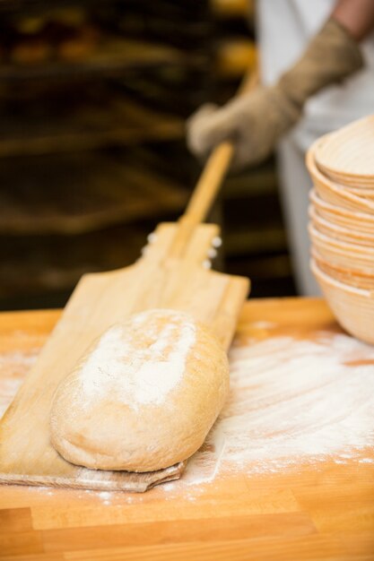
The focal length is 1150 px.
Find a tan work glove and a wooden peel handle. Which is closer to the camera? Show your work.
Tan work glove: at (274, 101), depth ≈ 200.1 cm
Wooden peel handle: at (208, 182), depth ≈ 180.7 cm
Comparison: 180.7 < 200.1
Answer: wooden peel handle
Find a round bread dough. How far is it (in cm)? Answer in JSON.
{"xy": [142, 393], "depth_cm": 121.4}
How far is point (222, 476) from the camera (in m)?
1.216
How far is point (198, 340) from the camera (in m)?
1.292
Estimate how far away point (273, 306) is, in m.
1.573
